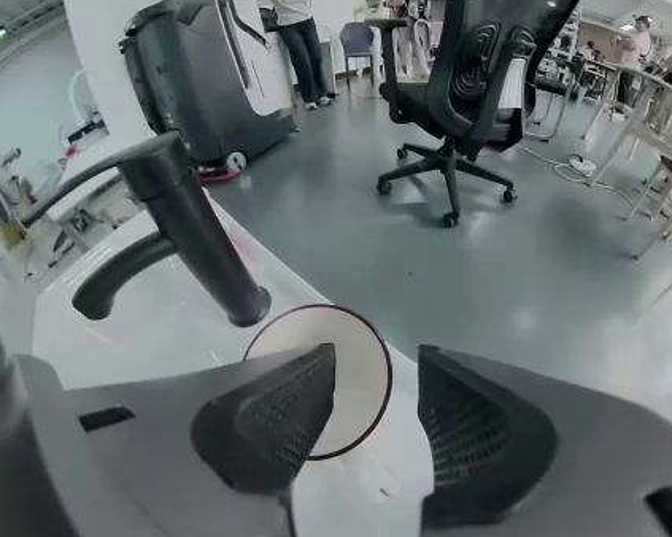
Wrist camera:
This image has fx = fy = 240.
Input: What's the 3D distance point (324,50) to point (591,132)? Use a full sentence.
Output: From point (324,50) to point (591,132) it is 295 centimetres.
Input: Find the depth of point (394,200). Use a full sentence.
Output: By my estimate, point (394,200) is 106 centimetres from the camera.
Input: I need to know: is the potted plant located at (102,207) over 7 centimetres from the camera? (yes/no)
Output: No potted plant in view, so I can't say.
